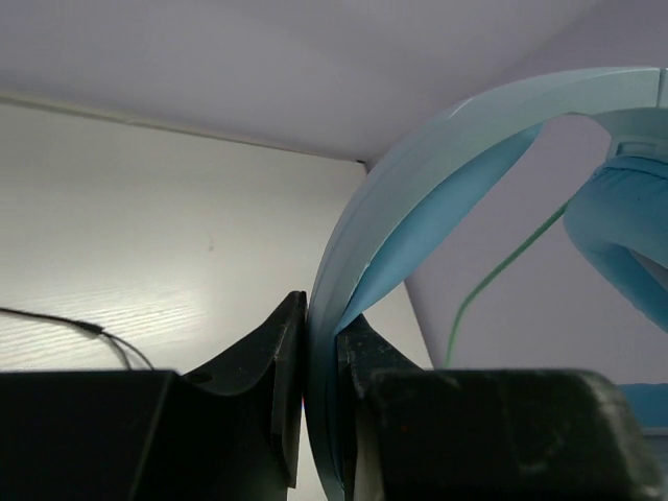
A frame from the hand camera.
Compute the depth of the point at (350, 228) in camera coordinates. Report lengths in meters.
Its depth is about 0.109 meters.
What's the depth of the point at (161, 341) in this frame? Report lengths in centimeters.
Around 50.1 centimeters.
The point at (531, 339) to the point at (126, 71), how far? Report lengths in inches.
That's roughly 30.4 inches.
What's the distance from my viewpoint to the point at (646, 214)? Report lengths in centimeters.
Maybe 13.0 centimeters.
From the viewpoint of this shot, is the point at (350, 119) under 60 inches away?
Yes
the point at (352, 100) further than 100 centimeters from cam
No
